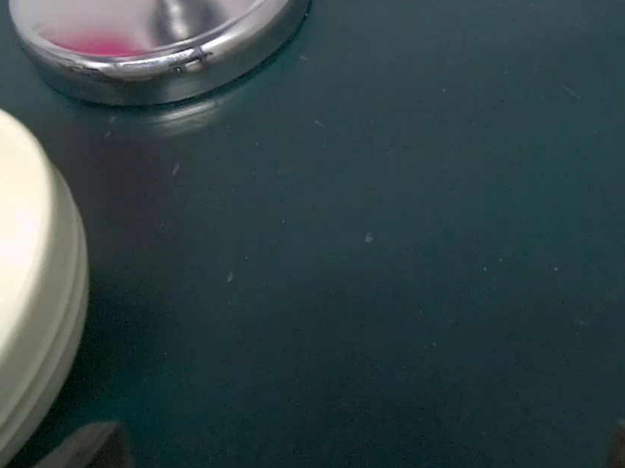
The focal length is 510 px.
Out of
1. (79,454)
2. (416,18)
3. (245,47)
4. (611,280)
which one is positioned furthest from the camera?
(416,18)

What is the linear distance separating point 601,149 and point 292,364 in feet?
0.51

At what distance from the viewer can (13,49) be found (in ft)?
0.89

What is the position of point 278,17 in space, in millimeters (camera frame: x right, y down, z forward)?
(-16, -102, 244)

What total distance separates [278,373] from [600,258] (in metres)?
0.12

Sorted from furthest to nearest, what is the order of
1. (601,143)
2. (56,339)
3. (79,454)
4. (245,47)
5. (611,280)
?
(245,47)
(601,143)
(611,280)
(56,339)
(79,454)

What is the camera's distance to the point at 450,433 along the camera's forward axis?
0.16m

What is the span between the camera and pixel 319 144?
222mm

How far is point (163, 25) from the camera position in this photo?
9.39 inches

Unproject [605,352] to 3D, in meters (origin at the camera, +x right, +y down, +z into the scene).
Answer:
(0.100, 0.036, 0.169)

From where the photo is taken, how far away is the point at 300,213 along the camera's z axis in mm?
205

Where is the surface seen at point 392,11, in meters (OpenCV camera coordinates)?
(0.045, -0.115, 0.266)

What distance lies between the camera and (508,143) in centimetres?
21.5

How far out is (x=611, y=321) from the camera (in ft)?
0.57

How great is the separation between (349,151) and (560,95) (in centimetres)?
10.5

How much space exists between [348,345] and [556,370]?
6.9 centimetres

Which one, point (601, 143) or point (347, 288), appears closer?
point (347, 288)

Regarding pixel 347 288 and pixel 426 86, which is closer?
pixel 347 288

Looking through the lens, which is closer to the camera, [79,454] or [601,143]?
[79,454]

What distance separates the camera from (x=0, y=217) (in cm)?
17.7

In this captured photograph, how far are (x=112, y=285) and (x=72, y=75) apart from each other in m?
0.10

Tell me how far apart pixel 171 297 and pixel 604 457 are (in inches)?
5.88

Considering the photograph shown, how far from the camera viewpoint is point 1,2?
0.29m
